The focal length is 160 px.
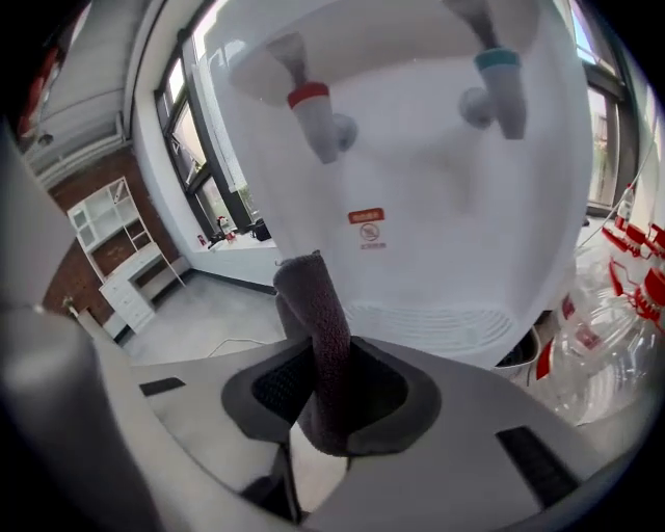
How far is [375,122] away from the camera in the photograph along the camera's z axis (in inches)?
3.80

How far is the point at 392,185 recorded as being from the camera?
121 millimetres

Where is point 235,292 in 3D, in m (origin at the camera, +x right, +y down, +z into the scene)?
(-0.877, 0.269, 1.257)

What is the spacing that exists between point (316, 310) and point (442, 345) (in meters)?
0.152

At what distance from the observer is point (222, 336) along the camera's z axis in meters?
0.873

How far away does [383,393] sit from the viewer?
67 millimetres

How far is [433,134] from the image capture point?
8.6 cm

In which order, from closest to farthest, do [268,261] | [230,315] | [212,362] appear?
[212,362] → [268,261] → [230,315]

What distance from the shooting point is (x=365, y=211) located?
0.471ft

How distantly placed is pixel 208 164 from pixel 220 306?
119.4cm

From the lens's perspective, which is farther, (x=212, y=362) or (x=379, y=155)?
(x=379, y=155)

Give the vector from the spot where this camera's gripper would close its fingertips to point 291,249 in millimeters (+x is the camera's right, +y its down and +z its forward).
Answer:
(-42, -67, 70)

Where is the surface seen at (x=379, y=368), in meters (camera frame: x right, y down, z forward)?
(0.024, 0.055, 0.071)

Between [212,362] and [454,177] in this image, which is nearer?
[212,362]

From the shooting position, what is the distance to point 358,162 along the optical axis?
0.394ft

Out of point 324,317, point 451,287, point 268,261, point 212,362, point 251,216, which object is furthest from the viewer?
point 251,216

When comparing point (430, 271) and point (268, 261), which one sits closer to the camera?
point (430, 271)

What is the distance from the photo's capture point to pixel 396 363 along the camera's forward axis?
0.067 meters

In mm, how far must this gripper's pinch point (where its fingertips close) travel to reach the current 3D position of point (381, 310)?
120

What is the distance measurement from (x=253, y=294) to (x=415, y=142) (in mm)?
1318

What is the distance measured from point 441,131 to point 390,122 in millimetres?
39

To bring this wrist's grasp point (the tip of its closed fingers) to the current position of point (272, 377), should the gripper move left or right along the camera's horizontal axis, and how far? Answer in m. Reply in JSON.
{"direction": "left", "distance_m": 0.021}

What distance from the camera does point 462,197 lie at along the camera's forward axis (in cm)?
10.2

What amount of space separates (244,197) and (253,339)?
110.8 centimetres

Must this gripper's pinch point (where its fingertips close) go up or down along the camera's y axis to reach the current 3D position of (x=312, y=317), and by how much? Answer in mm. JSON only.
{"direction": "up", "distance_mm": 19}

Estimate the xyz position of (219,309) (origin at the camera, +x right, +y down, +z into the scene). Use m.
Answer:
(-0.957, 0.393, 1.125)

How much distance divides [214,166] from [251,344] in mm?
1338
